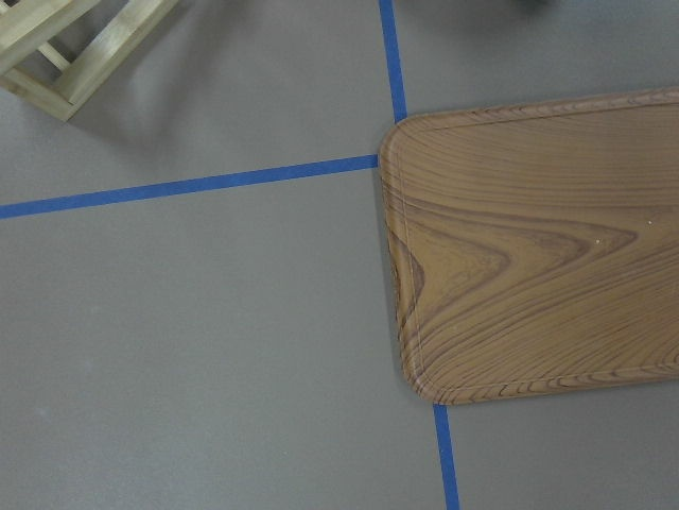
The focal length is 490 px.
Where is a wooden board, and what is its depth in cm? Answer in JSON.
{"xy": [534, 213], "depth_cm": 36.5}
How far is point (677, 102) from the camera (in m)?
0.365
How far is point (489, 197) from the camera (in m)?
0.365
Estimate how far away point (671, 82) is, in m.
0.375
